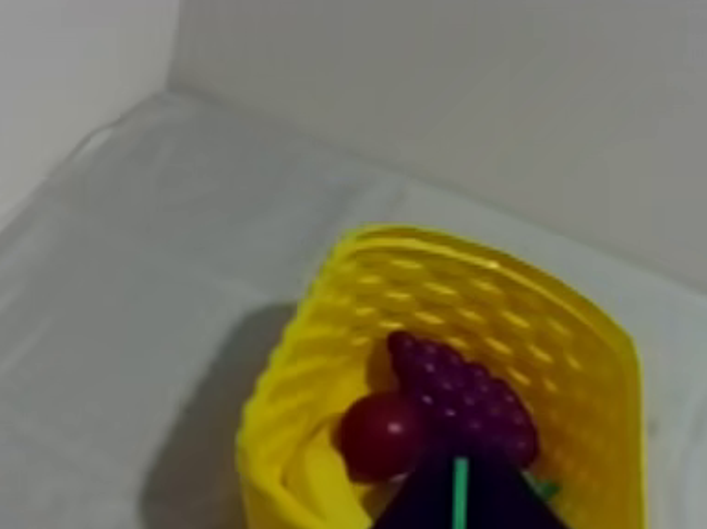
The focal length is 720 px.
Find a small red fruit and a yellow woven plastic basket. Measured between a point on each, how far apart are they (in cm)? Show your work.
Small red fruit: at (383, 435), depth: about 38.2 cm
Yellow woven plastic basket: at (412, 279), depth: about 43.6 cm
Gap in the image plane: about 8.7 cm
Depth gap = 43.6 - 38.2 = 5.4 cm
Straight-line distance = sqrt(gap in the image plane^2 + depth gap^2) = sqrt(8.7^2 + 5.4^2) = 10.2 cm
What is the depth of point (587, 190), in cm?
68.2
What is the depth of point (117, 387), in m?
0.40
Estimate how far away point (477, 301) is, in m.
0.45
